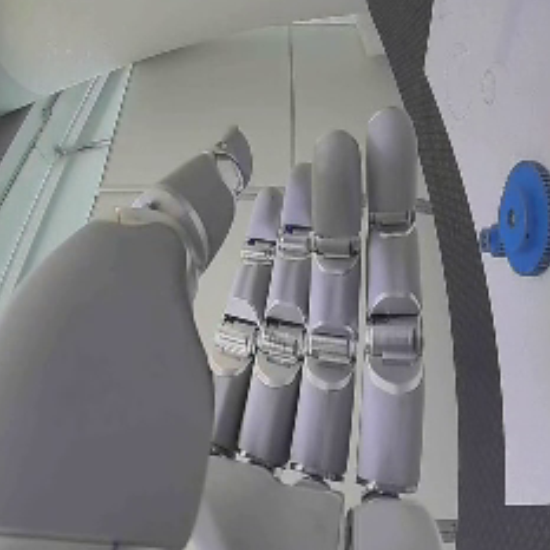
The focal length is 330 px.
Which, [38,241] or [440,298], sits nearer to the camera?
[440,298]

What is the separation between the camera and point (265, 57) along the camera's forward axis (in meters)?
1.489

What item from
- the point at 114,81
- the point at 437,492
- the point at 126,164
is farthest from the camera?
the point at 114,81

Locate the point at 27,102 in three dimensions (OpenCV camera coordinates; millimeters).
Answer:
(-1313, -789, 1290)

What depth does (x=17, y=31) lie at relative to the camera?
946 millimetres

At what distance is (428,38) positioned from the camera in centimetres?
34.8

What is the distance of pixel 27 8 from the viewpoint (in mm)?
892

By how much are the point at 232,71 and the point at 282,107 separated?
1.130 feet

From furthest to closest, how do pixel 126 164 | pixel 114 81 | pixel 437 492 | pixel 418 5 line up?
pixel 114 81
pixel 126 164
pixel 437 492
pixel 418 5

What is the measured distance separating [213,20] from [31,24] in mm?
819

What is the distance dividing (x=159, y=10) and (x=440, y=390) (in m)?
1.427

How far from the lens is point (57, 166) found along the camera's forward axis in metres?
1.764

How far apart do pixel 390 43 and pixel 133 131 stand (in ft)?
4.225

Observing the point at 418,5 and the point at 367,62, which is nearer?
the point at 418,5

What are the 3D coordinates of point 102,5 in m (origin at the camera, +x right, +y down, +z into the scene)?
(-0.618, -0.867, 0.956)

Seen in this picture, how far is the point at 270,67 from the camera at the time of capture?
146.0 cm

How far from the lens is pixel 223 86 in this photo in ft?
4.735

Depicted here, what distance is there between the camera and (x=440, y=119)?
1.179ft

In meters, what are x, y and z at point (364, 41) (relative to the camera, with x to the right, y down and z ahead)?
(0.468, -0.854, 1.369)

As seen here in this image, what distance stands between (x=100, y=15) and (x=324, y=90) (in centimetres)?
99.2

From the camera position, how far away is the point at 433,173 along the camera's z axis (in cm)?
41.5

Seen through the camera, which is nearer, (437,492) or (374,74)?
(437,492)

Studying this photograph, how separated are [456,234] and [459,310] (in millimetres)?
66
